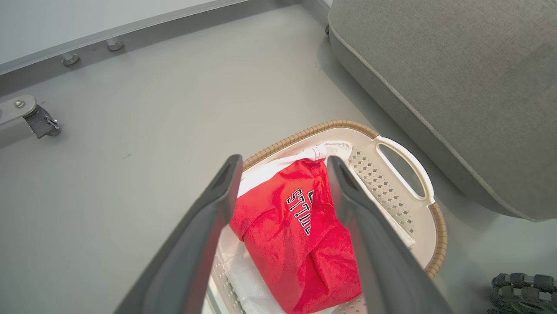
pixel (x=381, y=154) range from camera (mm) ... 309
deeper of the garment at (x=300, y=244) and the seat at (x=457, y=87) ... seat
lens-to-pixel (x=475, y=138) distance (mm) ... 312
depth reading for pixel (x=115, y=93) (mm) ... 418
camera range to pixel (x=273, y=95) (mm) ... 472
